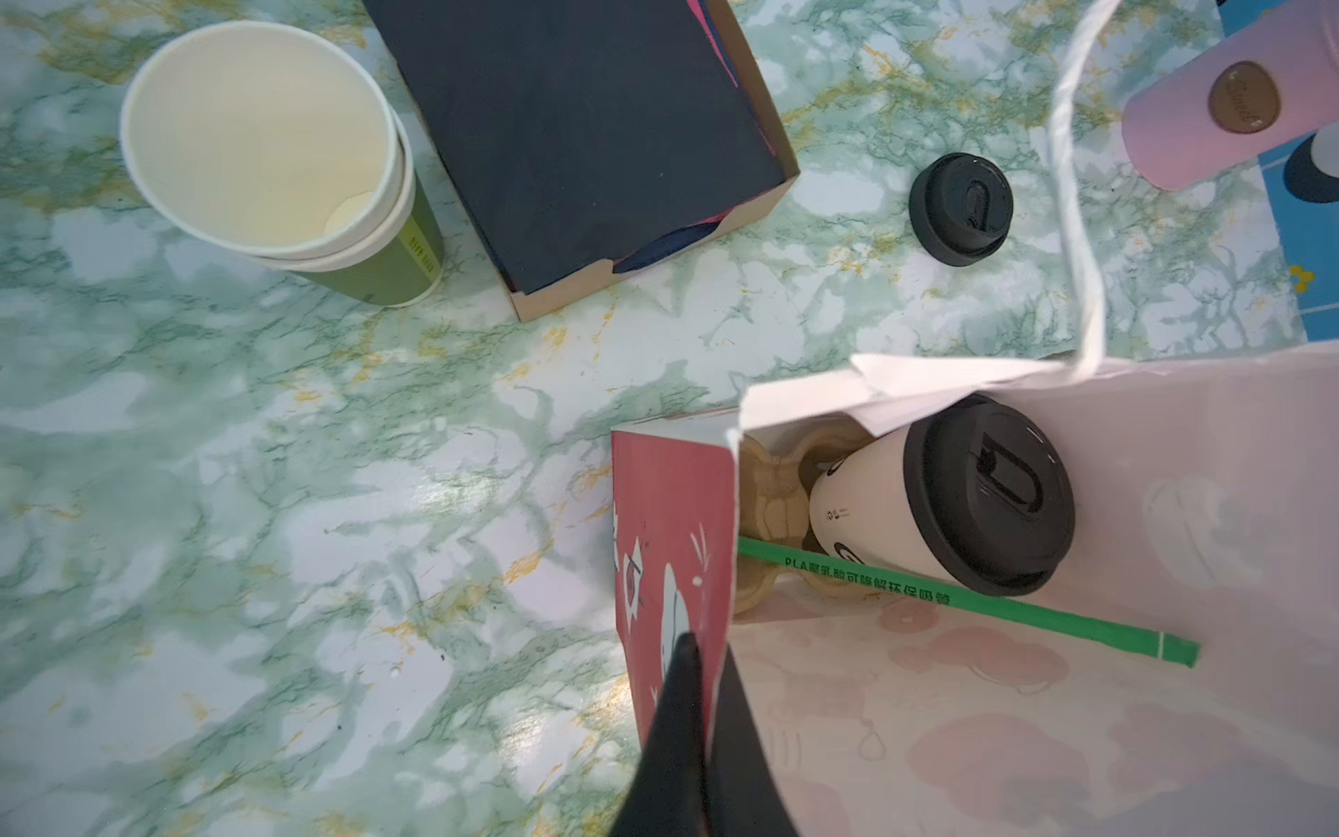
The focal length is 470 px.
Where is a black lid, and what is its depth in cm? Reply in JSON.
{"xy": [987, 483], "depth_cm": 19.7}
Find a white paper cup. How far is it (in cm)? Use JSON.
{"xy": [267, 161], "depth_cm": 21.3}
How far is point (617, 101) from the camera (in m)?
0.304
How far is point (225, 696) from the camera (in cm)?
26.0
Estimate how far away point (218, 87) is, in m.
0.188
